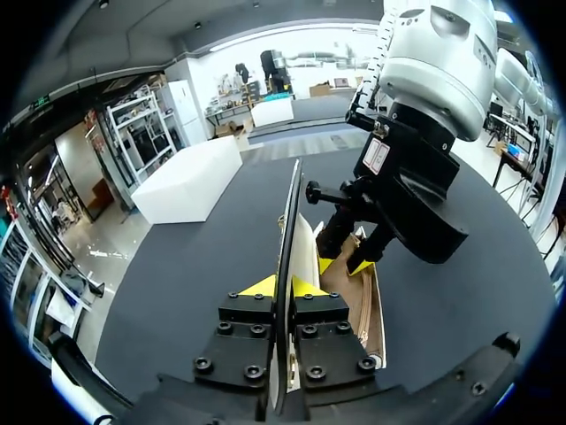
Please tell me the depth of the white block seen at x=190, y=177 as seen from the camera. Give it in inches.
That's 18.7 in.
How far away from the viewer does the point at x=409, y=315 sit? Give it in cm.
Estimated at 22.1 cm.
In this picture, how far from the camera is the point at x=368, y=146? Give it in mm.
Looks like 148 mm.
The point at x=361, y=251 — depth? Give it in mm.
The camera is 196 mm from the point at x=361, y=251.
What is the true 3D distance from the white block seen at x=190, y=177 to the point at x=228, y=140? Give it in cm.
Around 30.1 cm, point to point.
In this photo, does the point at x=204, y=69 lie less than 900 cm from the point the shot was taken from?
Yes
